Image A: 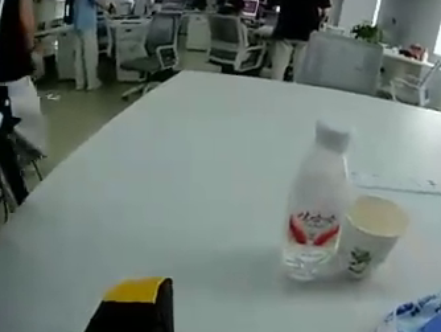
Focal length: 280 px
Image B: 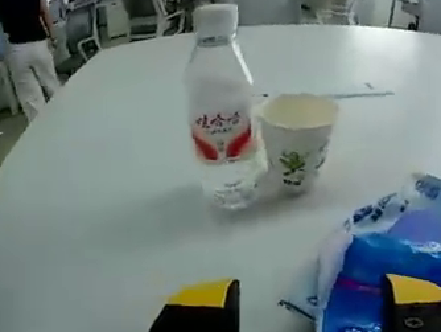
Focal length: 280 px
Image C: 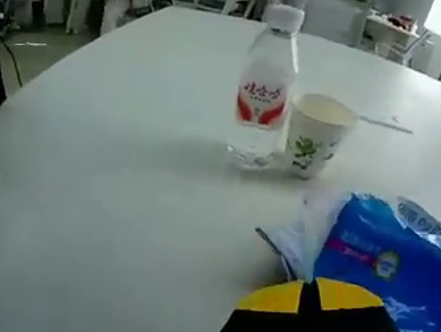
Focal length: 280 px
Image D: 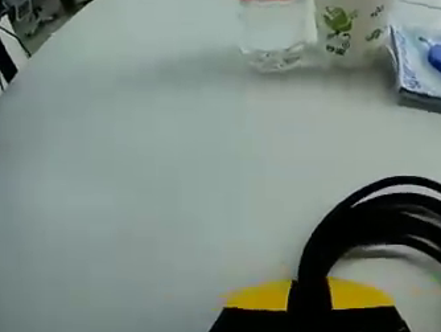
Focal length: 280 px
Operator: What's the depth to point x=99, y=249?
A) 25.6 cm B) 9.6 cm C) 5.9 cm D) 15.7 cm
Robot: D
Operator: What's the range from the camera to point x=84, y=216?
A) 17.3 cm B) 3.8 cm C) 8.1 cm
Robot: A
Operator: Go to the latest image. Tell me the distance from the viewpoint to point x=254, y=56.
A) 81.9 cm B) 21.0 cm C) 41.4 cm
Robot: B
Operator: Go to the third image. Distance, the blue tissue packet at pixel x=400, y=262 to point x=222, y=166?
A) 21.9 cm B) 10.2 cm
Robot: A
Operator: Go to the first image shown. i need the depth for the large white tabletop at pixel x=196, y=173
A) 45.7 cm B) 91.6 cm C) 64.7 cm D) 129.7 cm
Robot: A
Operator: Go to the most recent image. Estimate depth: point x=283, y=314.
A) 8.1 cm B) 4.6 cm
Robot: A
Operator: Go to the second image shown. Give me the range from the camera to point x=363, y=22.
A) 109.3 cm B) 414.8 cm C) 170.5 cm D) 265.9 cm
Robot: D
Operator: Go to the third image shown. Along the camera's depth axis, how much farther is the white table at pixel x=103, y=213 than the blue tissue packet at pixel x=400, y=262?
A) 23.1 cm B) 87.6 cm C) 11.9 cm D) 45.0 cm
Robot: C
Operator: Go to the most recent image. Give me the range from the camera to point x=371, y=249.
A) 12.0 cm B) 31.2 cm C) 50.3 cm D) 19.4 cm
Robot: A
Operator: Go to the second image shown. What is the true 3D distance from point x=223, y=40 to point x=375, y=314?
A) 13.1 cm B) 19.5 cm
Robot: B
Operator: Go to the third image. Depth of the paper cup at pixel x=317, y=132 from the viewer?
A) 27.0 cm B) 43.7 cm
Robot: A
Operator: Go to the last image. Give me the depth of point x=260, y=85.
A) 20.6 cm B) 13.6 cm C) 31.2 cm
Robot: A
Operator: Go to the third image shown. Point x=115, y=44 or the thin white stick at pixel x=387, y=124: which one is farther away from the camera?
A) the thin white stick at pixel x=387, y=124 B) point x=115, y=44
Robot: B
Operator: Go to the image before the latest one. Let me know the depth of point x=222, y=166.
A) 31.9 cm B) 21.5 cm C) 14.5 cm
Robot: A
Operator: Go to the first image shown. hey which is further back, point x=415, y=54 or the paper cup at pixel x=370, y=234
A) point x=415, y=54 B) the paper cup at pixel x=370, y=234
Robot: A
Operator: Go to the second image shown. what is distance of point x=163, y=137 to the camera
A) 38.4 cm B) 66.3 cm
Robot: A
